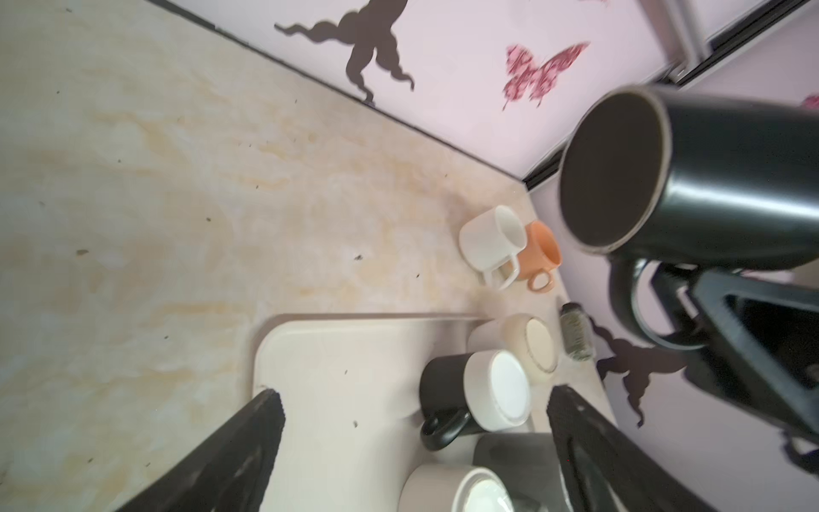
Starting a slow upward pan at the bottom of the picture, which would a viewer see before the other: the white mug at (493, 235) or the black mug at (473, 390)?
Answer: The black mug.
Judging by the camera image, is 'the gripper is not to the right of the black mug at (473, 390)' true or false?
Answer: True.
Suppose you list the objects from nearest to farthest relative to the camera. Is the black mug at (473, 390) listed earlier than the white mug at (493, 235)?
Answer: Yes.
Would the white mug at (493, 235) lead if the white mug at (493, 235) and the handle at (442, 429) got reeled in toward the camera together?
Answer: No.
Would a sideways shift to the camera's right take the gripper toward or away from the white mug at (493, 235)?
Answer: Toward.
A caption banner slides in from one edge of the photo. From which edge, bottom or top, must it come to cover the white mug at (493, 235) before the handle?
Answer: Top.
